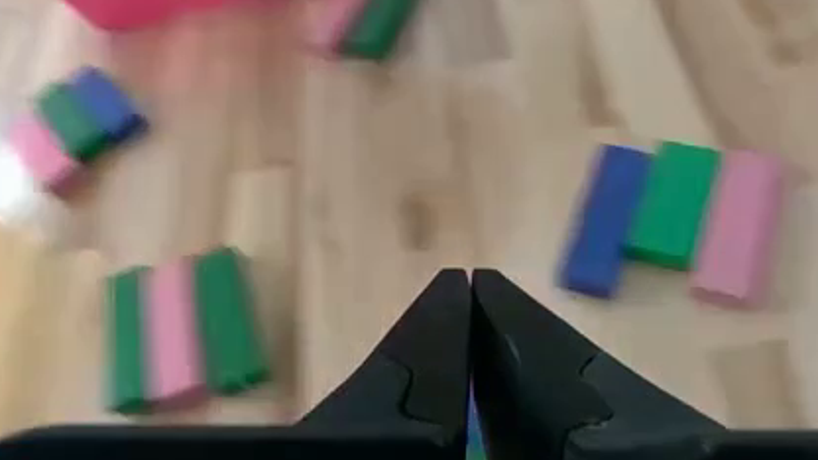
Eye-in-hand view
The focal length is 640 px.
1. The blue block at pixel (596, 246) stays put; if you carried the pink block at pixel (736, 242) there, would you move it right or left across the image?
Left.
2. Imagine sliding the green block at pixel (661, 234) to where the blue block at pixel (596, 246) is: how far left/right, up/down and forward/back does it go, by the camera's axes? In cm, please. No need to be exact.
Left 3cm; down 1cm; forward 0cm.
